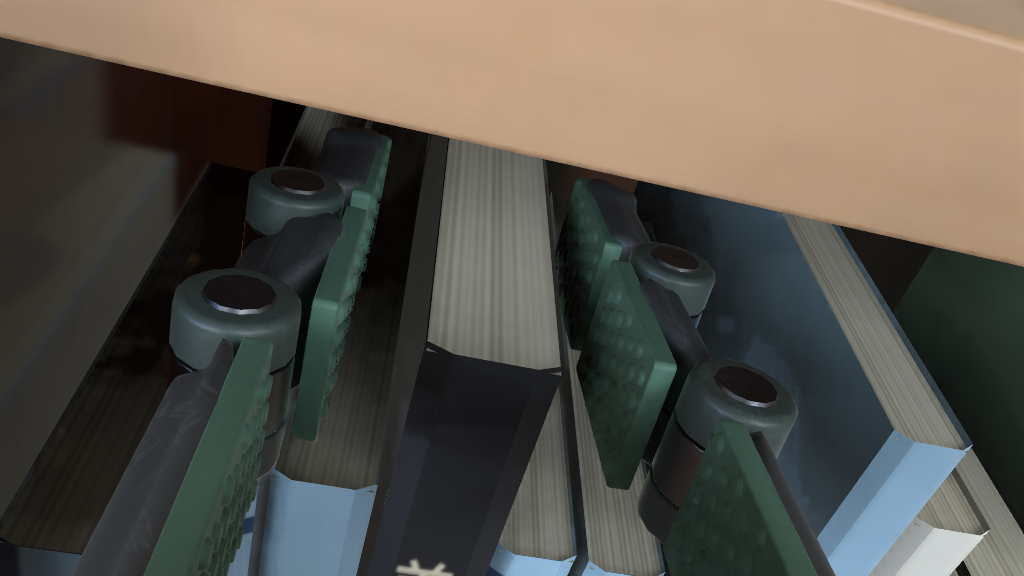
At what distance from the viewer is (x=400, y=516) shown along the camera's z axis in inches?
5.85

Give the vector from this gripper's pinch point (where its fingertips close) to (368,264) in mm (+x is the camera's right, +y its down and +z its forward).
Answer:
(-26, 2, 26)

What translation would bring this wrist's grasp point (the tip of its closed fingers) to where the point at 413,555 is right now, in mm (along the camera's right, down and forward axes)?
(-10, 56, -16)

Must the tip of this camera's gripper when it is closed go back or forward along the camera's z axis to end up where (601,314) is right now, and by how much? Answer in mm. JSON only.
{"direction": "back", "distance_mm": 20}

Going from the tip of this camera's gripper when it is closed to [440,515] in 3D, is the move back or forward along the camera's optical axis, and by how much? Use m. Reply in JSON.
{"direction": "back", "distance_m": 0.022}

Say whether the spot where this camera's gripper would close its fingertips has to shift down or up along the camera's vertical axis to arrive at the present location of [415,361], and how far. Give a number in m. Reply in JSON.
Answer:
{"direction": "down", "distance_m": 0.020}

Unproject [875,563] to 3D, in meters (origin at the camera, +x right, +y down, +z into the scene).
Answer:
(0.067, 0.051, 0.158)

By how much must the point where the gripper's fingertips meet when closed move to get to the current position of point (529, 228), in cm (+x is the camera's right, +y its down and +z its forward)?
(1.1, -0.4, -0.7)

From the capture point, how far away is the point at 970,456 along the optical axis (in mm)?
237

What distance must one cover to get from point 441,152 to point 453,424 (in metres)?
0.085

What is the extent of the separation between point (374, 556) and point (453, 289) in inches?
2.11

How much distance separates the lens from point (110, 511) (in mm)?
85

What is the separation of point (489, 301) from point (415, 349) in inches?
0.68

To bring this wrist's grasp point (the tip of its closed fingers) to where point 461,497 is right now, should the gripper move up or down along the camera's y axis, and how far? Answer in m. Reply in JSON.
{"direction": "down", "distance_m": 0.043}

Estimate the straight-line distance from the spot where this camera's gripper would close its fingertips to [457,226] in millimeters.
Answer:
13

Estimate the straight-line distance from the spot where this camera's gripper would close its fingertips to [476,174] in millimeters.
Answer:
16

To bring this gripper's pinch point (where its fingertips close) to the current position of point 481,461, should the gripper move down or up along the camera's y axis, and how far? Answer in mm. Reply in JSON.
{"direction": "down", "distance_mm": 36}

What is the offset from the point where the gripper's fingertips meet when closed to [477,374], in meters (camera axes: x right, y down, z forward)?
(0.002, 0.021, -0.041)

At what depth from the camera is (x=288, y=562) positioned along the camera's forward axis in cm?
15.3

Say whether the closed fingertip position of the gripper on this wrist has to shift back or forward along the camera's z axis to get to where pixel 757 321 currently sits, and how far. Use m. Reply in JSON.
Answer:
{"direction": "forward", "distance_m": 0.025}
